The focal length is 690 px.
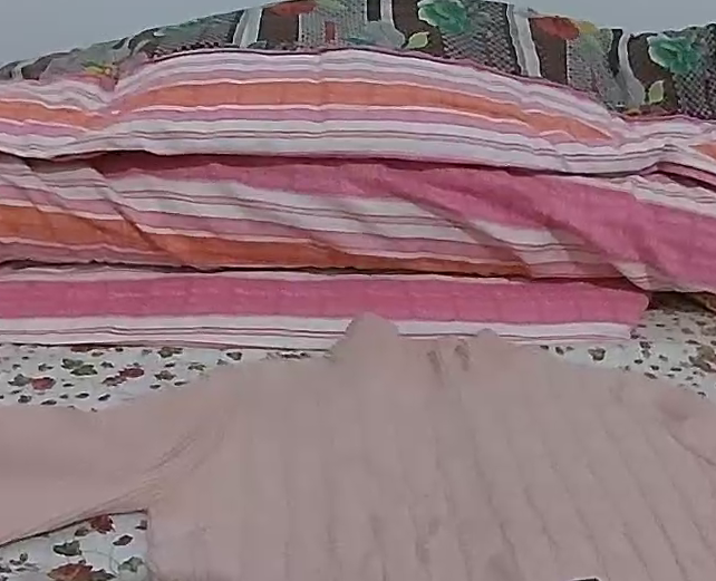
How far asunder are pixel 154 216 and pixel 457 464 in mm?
362

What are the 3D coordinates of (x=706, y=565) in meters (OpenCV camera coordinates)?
(0.205, 0.147, 0.334)

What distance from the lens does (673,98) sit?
0.730 m

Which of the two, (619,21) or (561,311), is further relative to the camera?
(619,21)

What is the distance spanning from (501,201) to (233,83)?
273 mm

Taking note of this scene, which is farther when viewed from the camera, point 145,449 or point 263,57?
point 263,57

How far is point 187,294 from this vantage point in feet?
2.044

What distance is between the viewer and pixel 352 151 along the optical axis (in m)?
0.609

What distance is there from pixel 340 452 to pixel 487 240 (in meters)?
0.283

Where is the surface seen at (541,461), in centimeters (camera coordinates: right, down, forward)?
(12.3, 10.8, 43.1)

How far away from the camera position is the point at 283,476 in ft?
1.360

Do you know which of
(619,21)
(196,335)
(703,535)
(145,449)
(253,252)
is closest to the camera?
(703,535)

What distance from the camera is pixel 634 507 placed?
38.5 centimetres

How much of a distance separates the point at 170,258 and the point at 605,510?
445 mm

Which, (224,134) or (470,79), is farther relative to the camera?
(470,79)

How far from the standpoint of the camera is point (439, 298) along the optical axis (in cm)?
63.6

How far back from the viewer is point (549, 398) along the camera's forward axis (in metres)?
0.502

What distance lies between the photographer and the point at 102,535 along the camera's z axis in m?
0.354

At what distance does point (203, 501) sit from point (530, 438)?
0.223m

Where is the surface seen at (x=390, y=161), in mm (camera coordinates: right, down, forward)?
(31, -118, 620)

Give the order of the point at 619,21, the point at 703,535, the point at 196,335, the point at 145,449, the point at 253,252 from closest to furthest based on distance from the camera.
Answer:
the point at 703,535
the point at 145,449
the point at 196,335
the point at 253,252
the point at 619,21

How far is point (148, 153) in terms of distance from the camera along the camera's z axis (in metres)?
0.613

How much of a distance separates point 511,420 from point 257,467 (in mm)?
183
